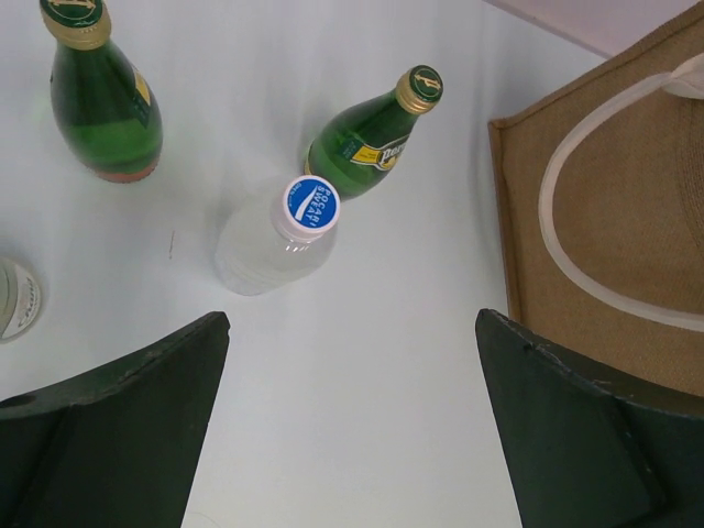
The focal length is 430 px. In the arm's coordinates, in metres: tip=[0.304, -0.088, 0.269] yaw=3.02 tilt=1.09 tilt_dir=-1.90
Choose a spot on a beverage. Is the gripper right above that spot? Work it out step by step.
Beverage: at (279, 237)
Where the gripper would land: (245, 332)
Offset right in the picture ≈ -0.010 m (measured parallel to the ground, though from here the point appears right of the landing spot)
Offset up in the picture ≈ 0.045 m
Picture right, in the arm's axes = (cos(yaw), sin(yaw)) = (cos(3.02), sin(3.02)) = (-0.993, 0.121)
Picture up, in the arm's axes = (-sin(yaw), cos(yaw)) = (-0.121, -0.993)
Move = offset right × picture right + offset up × picture up = -0.010 × (-0.993, 0.121) + 0.045 × (-0.121, -0.993) = (0.004, -0.046) m
Target = tip + move = (0.304, -0.088) + (0.004, -0.046) = (0.308, -0.134) m
Length of the move = √(0.004² + (-0.046)²) = 0.046 m
Lined up (within 0.02 m)? 0.046 ≥ 0.02, so no
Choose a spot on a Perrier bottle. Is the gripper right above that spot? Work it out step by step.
Perrier bottle: at (358, 147)
Where the gripper would land: (245, 332)
Offset right in the picture ≈ 0.063 m
Offset up in the picture ≈ 0.137 m
Picture right, in the arm's axes = (cos(yaw), sin(yaw)) = (cos(3.02), sin(3.02)) = (-0.993, 0.121)
Picture up, in the arm's axes = (-sin(yaw), cos(yaw)) = (-0.121, -0.993)
Move = offset right × picture right + offset up × picture up = 0.063 × (-0.993, 0.121) + 0.137 × (-0.121, -0.993) = (-0.079, -0.128) m
Target = tip + move = (0.304, -0.088) + (-0.079, -0.128) = (0.225, -0.216) m
Length of the move = √((-0.079)² + (-0.128)²) = 0.150 m
Lined up (within 0.02 m)? 0.150 ≥ 0.02, so no
